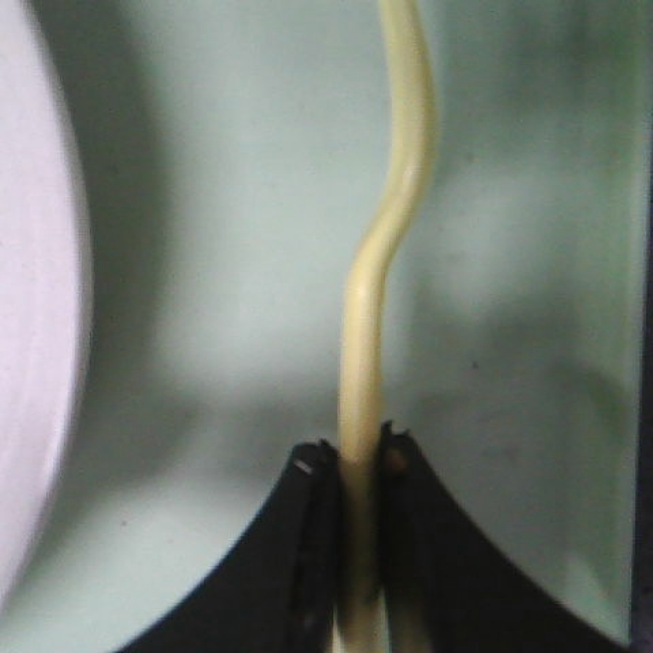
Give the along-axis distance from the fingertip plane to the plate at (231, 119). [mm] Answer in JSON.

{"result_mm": 40}

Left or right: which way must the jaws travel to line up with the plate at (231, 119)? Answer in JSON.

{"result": "left"}

